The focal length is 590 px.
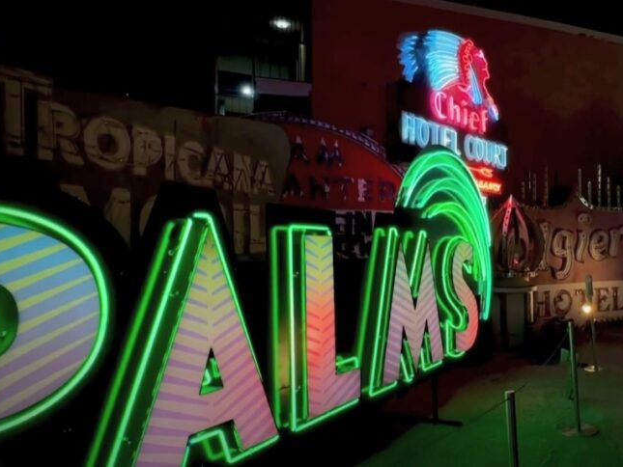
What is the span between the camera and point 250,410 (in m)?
3.65

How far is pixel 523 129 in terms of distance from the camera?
15023mm

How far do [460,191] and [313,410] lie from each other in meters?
3.71

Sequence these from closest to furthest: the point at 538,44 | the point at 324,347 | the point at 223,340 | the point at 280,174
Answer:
1. the point at 223,340
2. the point at 324,347
3. the point at 280,174
4. the point at 538,44

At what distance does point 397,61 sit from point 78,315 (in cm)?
1120

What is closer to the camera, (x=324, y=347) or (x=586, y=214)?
(x=324, y=347)

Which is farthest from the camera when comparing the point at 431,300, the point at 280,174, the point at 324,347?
the point at 280,174

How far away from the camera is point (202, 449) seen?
3376 millimetres

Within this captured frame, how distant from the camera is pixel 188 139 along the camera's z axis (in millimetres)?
7590

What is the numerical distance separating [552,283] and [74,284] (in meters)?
11.9

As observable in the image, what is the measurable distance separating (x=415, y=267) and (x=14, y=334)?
3.79m

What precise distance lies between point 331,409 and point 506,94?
1235 cm

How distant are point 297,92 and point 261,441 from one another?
883 centimetres

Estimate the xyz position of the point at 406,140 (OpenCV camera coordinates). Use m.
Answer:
(1.76, -1.73, 10.84)

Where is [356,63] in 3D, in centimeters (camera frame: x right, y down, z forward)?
(94, -351, 1206)

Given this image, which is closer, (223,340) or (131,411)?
(131,411)

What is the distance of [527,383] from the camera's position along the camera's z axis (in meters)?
8.45

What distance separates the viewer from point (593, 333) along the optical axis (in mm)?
8857

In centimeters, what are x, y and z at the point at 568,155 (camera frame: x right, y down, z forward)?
(692, -209, 1564)

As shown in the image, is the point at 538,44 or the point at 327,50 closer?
the point at 327,50

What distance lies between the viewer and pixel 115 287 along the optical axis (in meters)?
2.87

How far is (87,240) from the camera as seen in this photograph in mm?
2743

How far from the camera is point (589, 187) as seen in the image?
570 inches
